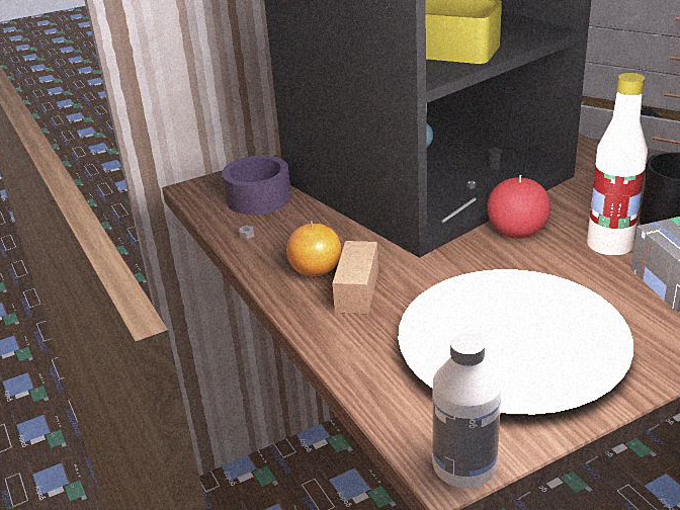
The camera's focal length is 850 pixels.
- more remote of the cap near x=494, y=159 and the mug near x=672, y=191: The cap.
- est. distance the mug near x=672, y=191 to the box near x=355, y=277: 0.43m.
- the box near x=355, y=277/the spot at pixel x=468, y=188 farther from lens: The spot at pixel x=468, y=188.
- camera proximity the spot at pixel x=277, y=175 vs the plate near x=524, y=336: The plate near x=524, y=336.
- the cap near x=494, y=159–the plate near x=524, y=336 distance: 0.39m.
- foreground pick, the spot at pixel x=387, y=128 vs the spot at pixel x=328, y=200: The spot at pixel x=387, y=128.
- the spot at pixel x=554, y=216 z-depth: 1.19m.
